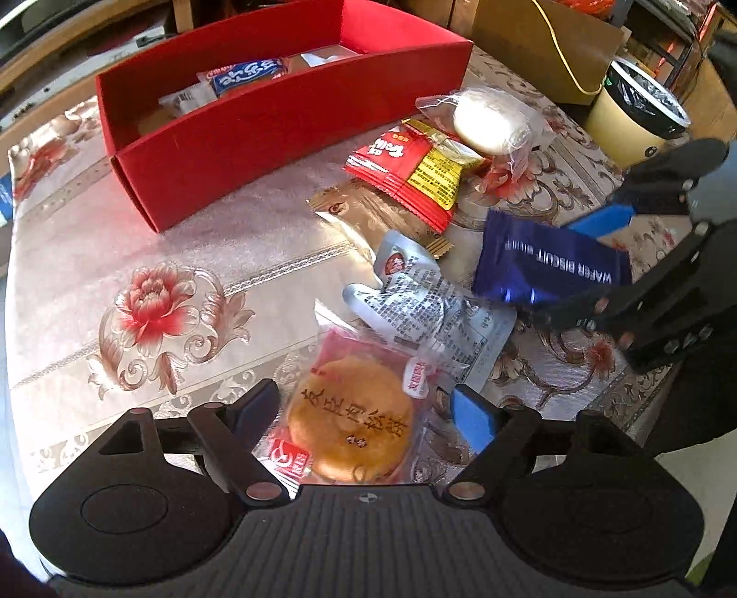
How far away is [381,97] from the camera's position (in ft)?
0.721

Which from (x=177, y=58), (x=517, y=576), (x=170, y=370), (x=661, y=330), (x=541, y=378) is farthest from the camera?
(x=177, y=58)

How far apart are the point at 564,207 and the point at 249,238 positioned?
9.33 inches

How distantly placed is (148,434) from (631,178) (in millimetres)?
259

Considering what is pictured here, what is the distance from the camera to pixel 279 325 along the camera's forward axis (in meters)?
0.174

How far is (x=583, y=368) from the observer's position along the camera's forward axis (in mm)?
183

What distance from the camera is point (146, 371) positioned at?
0.153 m

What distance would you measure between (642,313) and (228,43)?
0.392 m

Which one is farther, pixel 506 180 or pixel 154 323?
pixel 506 180

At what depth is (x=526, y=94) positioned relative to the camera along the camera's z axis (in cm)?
30.8

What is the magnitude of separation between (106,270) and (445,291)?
0.686 ft

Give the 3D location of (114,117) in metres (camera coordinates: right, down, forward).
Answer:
(-0.188, -0.143, 0.172)

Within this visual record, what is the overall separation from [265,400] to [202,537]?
0.252 feet

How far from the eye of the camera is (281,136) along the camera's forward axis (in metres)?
0.196

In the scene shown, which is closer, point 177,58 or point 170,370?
point 170,370

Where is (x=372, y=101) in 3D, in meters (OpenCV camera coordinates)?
(0.003, -0.152, 0.218)

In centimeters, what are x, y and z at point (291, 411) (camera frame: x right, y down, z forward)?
(-3.2, 4.2, 13.7)

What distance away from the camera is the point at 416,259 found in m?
0.187

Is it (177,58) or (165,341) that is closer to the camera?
(165,341)

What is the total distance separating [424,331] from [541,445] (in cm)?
9.4

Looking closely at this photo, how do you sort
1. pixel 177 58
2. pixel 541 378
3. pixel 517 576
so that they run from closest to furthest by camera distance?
1. pixel 517 576
2. pixel 541 378
3. pixel 177 58

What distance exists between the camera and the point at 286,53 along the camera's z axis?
0.971 feet

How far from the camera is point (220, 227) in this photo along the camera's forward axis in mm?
195
